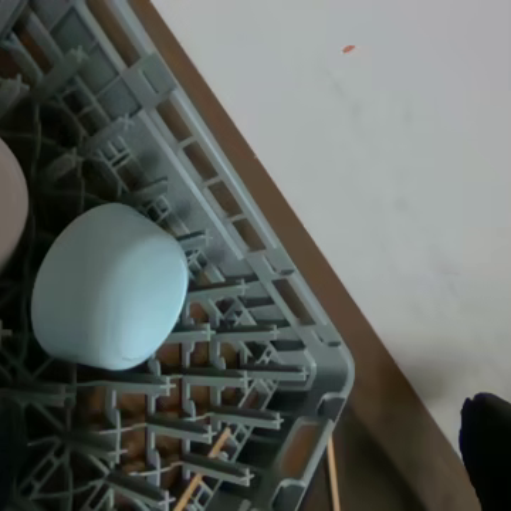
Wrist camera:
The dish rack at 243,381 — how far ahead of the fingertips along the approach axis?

Looks like 10.9 in.

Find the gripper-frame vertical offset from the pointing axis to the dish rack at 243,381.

Shift 9.2 in down.

